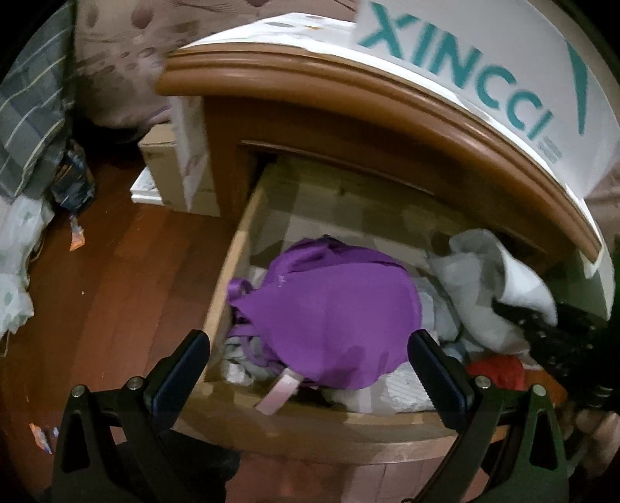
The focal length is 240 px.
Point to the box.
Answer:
(484, 69)

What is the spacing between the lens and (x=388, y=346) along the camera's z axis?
6.31 inches

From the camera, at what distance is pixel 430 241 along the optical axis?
1.102ft

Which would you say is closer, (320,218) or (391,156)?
(391,156)

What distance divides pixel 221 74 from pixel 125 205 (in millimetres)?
717

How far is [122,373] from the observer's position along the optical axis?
0.38 metres

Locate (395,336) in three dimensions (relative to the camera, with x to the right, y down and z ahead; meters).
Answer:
(0.063, 0.055, 0.162)

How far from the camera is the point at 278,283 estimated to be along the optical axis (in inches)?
7.69

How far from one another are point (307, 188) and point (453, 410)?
322 millimetres

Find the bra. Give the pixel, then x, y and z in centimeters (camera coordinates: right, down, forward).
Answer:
(333, 321), at (1.6, 4.0, 15.9)

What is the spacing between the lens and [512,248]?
0.27m

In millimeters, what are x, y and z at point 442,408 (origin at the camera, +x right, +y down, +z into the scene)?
(51, 55, 68)

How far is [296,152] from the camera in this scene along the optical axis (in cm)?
17.3

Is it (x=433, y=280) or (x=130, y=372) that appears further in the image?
(x=130, y=372)

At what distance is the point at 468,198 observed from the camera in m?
0.17

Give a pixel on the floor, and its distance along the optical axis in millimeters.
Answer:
(116, 262), 491 millimeters

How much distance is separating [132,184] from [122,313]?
44.2 cm

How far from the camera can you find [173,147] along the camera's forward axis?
389mm

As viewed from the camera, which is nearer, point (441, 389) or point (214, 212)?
point (441, 389)

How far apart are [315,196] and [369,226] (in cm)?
8.7

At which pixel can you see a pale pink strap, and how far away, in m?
[279,394], 0.159 m
